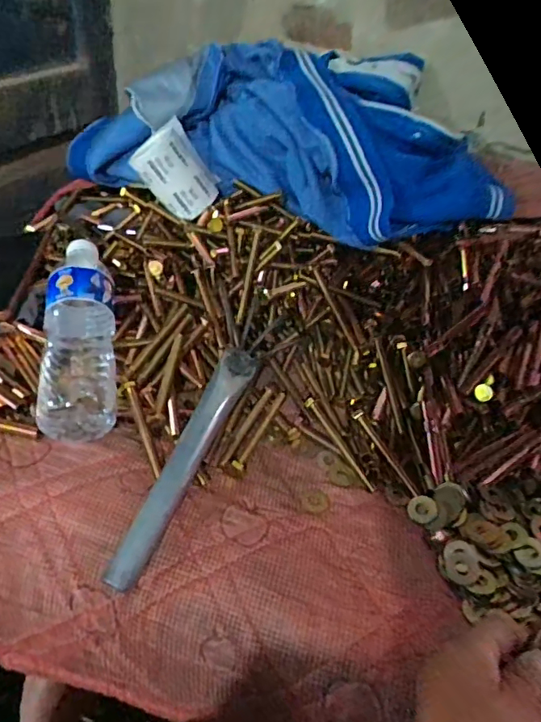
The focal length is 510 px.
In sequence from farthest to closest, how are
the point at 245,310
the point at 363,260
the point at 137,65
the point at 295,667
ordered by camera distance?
the point at 137,65 → the point at 363,260 → the point at 245,310 → the point at 295,667

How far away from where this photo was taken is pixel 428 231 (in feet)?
1.863

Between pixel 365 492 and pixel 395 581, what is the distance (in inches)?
3.16

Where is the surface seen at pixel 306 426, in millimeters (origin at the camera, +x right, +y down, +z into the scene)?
(35, 64, 493)

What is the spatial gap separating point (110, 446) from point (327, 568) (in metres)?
0.207

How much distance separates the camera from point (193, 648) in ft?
1.174

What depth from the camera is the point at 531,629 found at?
371 millimetres

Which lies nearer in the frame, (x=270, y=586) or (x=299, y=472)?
(x=270, y=586)

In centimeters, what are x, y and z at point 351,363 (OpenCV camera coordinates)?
(8.5, 0.3, 53.5)

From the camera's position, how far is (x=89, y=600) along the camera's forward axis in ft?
1.229

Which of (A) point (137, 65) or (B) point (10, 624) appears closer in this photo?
(B) point (10, 624)

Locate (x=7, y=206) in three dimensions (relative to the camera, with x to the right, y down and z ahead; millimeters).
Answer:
(-394, -232, 763)

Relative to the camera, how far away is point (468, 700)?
0.837 feet

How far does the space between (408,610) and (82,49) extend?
2.758ft

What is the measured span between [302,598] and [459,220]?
414 millimetres

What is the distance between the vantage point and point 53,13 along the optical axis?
2.287ft

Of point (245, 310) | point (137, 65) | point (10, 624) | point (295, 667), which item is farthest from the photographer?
point (137, 65)

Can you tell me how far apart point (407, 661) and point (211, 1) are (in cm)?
75.9

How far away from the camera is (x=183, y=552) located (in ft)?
1.258

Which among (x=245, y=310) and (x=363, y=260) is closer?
(x=245, y=310)

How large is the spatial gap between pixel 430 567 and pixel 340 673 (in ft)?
0.352

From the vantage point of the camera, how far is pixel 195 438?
0.422 meters

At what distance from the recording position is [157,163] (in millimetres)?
540
